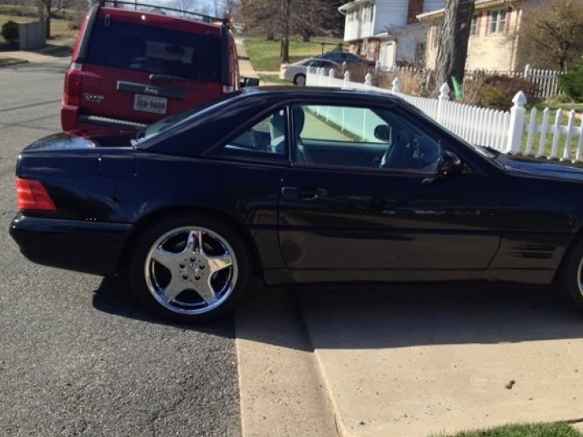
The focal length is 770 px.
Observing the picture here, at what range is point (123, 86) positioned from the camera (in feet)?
26.5

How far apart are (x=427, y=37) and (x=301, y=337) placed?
1653 inches

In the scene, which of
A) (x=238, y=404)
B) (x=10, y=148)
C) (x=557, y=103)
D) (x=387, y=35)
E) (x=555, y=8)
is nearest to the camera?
(x=238, y=404)

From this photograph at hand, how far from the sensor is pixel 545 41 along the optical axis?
2790 centimetres

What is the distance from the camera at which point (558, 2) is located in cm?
2726

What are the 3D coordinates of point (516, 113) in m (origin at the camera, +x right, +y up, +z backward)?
(2.63, 1.23, -8.96)

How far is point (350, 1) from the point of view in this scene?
77167 millimetres

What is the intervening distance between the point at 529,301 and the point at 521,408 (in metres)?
1.89

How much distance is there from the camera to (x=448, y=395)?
402 centimetres

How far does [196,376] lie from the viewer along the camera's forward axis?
421 cm

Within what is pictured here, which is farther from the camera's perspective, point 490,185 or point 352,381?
point 490,185

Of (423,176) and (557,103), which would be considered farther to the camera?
(557,103)

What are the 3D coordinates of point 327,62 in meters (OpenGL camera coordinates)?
(1.75, 7.54, -37.67)

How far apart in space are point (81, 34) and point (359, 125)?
3.47 meters

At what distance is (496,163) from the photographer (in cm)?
511

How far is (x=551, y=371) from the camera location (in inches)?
172

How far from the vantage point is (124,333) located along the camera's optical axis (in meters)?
4.74

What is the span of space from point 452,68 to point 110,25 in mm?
10075

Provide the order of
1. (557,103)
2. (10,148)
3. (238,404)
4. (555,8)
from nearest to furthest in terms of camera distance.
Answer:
(238,404) → (10,148) → (557,103) → (555,8)

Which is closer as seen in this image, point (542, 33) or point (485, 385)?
point (485, 385)

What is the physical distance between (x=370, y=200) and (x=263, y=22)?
58.0 metres

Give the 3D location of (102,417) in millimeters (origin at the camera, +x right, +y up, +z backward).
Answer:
(-894, -941, -3699)

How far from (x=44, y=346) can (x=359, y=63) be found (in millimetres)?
26123
